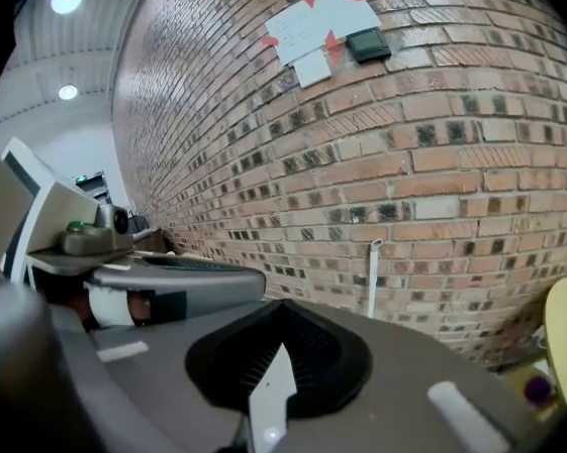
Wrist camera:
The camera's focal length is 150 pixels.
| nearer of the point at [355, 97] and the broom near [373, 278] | the point at [355, 97] |
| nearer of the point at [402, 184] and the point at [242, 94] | the point at [402, 184] |
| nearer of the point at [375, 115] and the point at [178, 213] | the point at [375, 115] |
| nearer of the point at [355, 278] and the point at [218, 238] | the point at [355, 278] |
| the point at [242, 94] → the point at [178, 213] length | 1070 mm |
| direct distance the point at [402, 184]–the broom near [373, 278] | 283 mm |
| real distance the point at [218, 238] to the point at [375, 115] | 912 mm |
